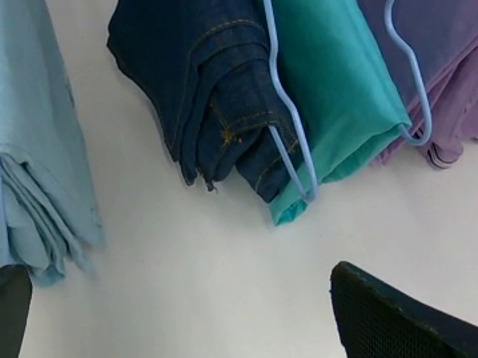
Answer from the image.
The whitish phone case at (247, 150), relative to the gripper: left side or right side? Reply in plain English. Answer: I can't answer that: there isn't a whitish phone case in the photo.
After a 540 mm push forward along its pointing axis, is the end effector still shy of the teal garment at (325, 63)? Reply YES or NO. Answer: NO
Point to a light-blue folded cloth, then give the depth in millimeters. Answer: (17, 116), 303 mm
